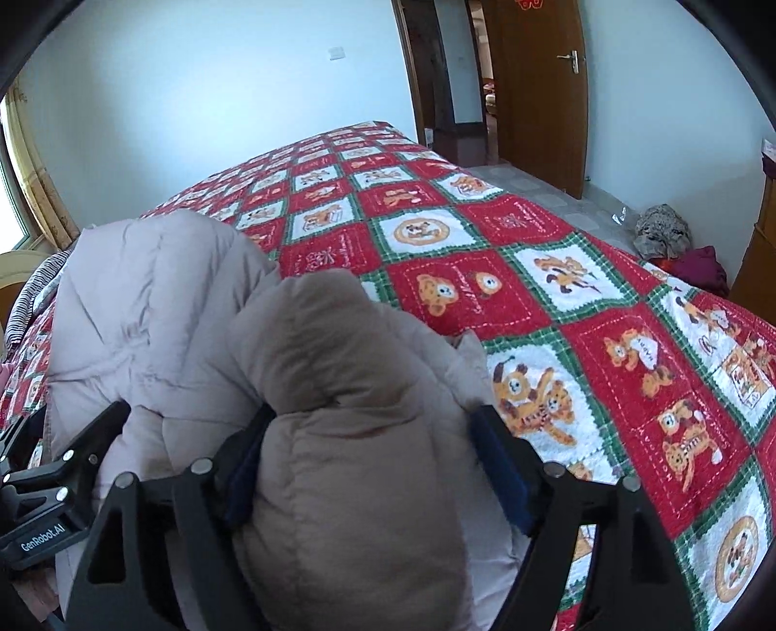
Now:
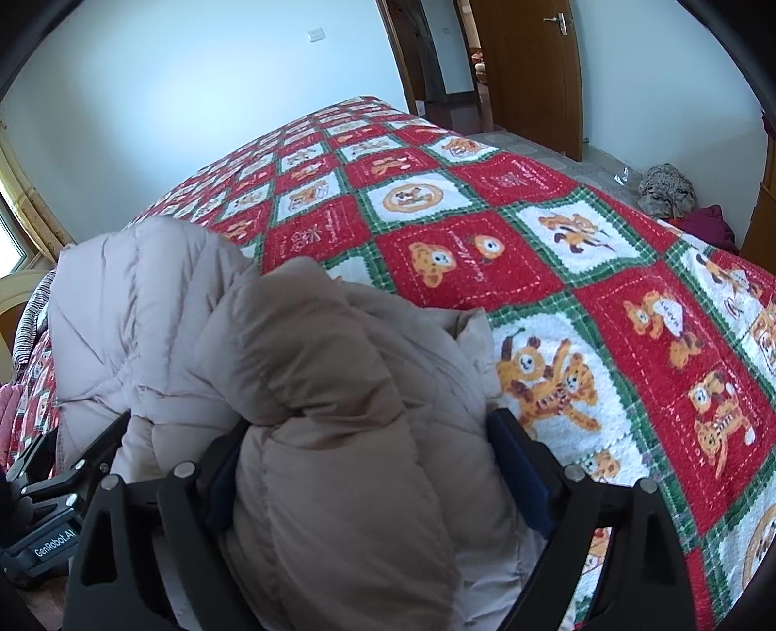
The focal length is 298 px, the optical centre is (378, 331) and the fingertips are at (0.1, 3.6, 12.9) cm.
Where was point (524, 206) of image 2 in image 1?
[521, 247]
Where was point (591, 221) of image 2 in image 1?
[581, 264]
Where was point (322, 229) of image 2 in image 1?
[336, 252]
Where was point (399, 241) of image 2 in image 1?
[408, 271]
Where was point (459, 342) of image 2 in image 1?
[461, 353]
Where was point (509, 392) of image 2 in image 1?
[499, 408]
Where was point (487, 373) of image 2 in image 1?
[486, 378]
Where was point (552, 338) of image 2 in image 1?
[537, 366]
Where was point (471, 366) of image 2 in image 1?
[471, 375]
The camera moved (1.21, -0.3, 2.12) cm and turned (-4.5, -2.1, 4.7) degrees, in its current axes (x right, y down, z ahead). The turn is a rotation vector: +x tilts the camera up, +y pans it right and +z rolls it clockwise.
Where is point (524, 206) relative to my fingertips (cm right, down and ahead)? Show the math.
Same point in image 1: (521, 247)
Lens distortion: too large to triangulate
Depth by eye ≈ 19.8 cm
Right of the camera ≈ 11.4 cm
Down from the camera ≈ -9.8 cm
From the fingertips = (right, down, depth) - fingertips = (11.4, -9.8, 19.8) - (0.1, 3.6, 12.9) = (11.3, -13.4, 6.9) cm
Between the fingers? no
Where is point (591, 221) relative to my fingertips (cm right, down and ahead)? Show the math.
Same point in image 1: (581, 264)
Lens distortion: too large to triangulate
Depth by eye ≈ 17.3 cm
Right of the camera ≈ 16.3 cm
Down from the camera ≈ -8.4 cm
From the fingertips = (right, down, depth) - fingertips = (16.3, -8.4, 17.3) - (0.1, 3.6, 12.9) = (16.2, -12.0, 4.4) cm
Between the fingers? no
